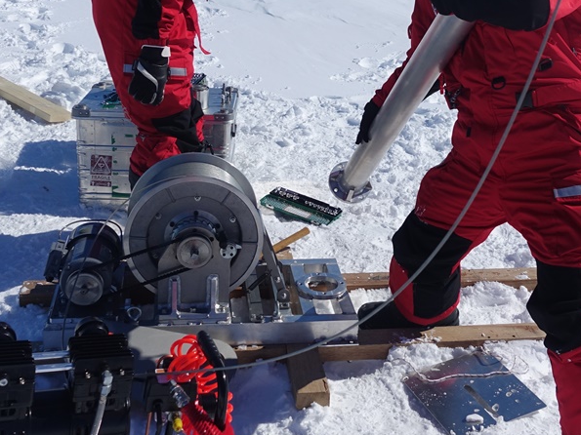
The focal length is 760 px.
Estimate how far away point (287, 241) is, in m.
4.016
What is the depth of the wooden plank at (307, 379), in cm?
292.5
